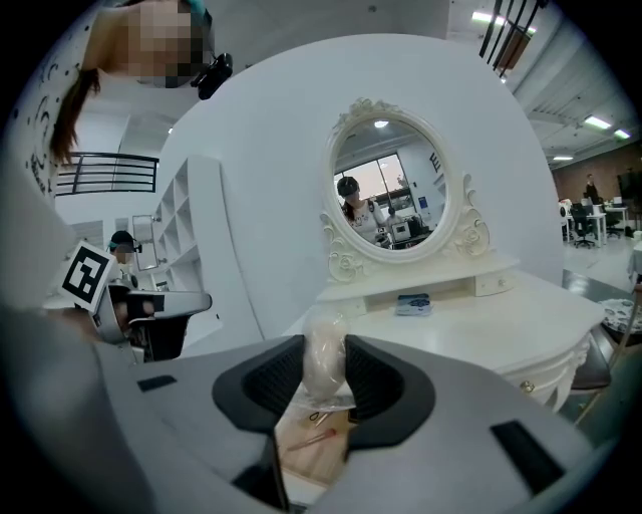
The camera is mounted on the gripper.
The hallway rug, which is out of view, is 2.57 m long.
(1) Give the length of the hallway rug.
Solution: 2.57 m
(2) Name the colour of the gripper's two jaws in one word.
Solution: Black
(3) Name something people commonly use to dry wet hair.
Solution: A hairdryer or a towel
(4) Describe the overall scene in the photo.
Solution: A gripper holds a pale item in clear plastic in front of a white dressing table with an ornate mirror. A person stands close by on the left, and a curved white wall rises behind the table. An open workspace with desks and chairs can be seen in the background on the right.
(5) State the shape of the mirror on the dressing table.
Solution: The mirror is oval.
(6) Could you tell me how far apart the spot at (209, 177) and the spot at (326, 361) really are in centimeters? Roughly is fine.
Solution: About 123 cm.
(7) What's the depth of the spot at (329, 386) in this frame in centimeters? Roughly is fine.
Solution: About 9 cm.
